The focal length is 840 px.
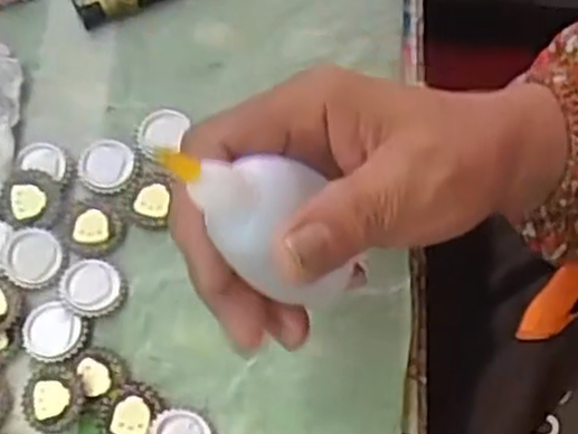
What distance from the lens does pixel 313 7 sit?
432mm

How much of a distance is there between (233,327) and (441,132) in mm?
97

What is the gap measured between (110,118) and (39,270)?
8.5cm

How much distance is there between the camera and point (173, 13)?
0.430 metres

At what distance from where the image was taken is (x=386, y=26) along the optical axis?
43.6cm

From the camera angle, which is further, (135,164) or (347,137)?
(135,164)

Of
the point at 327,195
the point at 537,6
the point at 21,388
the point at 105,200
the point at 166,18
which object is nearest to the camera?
the point at 327,195

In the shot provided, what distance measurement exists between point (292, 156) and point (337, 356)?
0.381ft

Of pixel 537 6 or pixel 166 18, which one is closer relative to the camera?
pixel 166 18

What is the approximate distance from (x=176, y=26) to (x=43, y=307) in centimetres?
16.1

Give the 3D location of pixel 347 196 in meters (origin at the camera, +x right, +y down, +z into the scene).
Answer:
(0.018, -0.006, 0.265)

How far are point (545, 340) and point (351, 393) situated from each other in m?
0.113

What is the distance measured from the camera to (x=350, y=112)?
0.945 feet

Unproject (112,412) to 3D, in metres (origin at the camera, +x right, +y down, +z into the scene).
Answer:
(-0.073, 0.081, 0.342)

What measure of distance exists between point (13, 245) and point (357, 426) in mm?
170

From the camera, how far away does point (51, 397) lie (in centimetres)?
34.2

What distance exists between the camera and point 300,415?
13.92 inches

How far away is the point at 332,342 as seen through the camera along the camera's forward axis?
0.364 meters

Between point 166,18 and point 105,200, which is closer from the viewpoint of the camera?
point 105,200

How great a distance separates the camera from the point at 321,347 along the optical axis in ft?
1.191

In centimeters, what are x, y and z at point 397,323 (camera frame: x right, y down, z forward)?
(4.8, 4.7, 37.3)

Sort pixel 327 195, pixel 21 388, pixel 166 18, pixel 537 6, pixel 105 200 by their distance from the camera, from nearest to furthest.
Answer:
pixel 327 195 < pixel 21 388 < pixel 105 200 < pixel 166 18 < pixel 537 6

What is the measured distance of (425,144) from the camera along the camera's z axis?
28.0 cm
